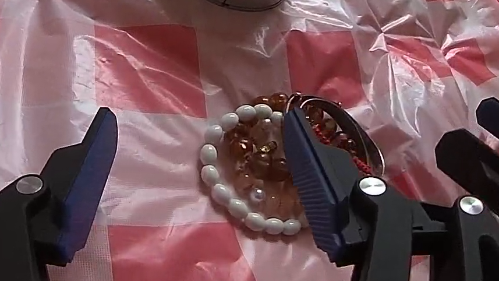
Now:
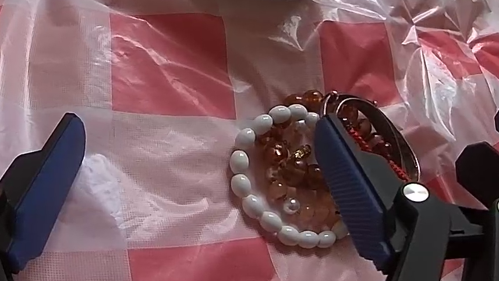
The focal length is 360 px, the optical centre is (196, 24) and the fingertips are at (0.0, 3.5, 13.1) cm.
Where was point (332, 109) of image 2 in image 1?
[296, 109]
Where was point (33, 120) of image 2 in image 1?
[27, 115]
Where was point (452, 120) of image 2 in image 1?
[418, 119]
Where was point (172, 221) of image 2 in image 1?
[147, 203]
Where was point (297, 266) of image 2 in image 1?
[263, 250]
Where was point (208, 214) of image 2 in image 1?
[179, 199]
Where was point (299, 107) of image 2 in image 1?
[264, 107]
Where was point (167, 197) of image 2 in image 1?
[142, 182]
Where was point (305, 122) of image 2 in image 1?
[271, 121]
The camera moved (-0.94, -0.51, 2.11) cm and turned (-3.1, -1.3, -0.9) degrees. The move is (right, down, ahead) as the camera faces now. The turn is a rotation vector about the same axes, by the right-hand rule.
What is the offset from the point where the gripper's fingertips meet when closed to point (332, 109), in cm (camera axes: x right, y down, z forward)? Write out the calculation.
Match in image 1: (296, 109)
Lens distortion: too large to triangulate
Depth: about 15.9 cm
Right of the camera: about 6.5 cm
Down from the camera: about 4.0 cm
Offset = (right, down, depth) - fingertips = (6.5, 4.0, 15.9) - (0.0, 3.5, 13.1) = (6.5, 0.5, 2.8) cm
Between the fingers? no
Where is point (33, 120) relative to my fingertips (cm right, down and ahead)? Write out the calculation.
Match in image 1: (27, 115)
Lens distortion: noticeable, but triangulation still works here
Without the rotation = (27, 115) rotated by (3.1, 1.3, 0.9) degrees = (38, 91)
Shift in y = 91 - 120 = -29 px
Pixels from centre = 91 - 24 = 67 px
Depth = (focal length * move down - pixels from centre * move ahead) / shift = (360 * (-0.51) - 67 * 2.11) / (-29) = (-183.6 - 141.37) / (-29) = -324.97 / (-29) = 11.2 cm
Right of the camera: about -5.6 cm
Down from the camera: about 3.3 cm
Offset = (right, down, depth) - fingertips = (-5.6, 3.3, 11.2) - (0.0, 3.5, 13.1) = (-5.6, -0.2, -1.9) cm
Between the fingers? no
